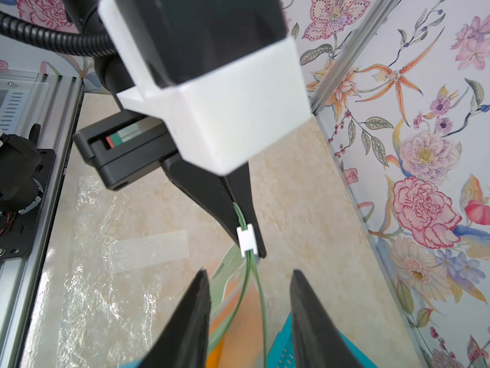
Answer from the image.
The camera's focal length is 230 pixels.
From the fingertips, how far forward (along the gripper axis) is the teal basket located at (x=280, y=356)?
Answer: 4.8 inches
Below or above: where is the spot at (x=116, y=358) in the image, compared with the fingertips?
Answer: below
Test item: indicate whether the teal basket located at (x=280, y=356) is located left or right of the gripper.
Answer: right
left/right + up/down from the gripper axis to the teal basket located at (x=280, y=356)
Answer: right: 1.5 inches, down: 12.3 inches
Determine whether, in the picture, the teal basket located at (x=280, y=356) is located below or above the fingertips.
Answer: below
